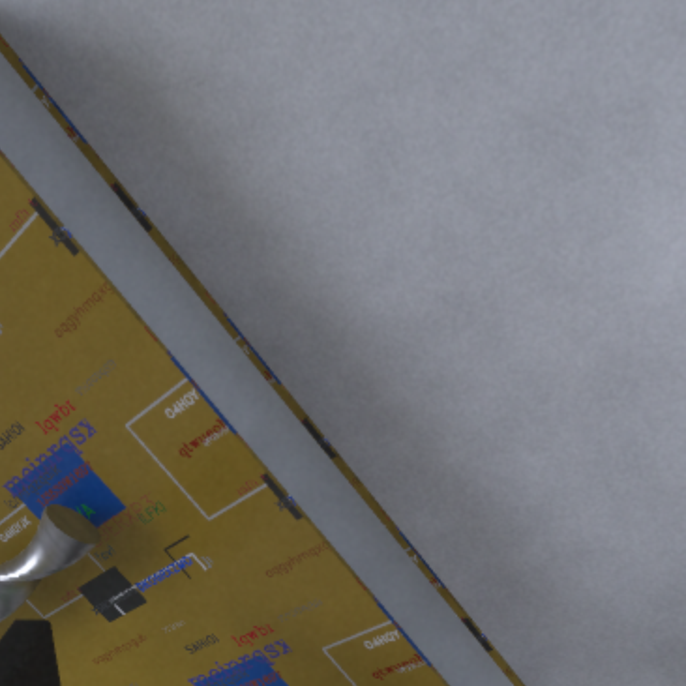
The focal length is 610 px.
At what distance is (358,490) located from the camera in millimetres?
111

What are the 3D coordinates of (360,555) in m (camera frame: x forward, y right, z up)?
(0.101, 0.003, -0.036)

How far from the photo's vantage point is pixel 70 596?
0.377 feet

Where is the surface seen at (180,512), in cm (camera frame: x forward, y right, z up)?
(9.9, -2.7, -2.8)

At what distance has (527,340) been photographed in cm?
9.4

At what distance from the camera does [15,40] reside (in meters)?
0.10

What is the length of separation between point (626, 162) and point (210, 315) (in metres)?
0.07

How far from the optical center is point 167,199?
103 mm

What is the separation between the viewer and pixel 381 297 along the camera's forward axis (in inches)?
3.87

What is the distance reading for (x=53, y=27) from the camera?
0.10m

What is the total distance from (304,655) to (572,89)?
0.10 metres

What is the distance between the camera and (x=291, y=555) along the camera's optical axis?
0.10 metres
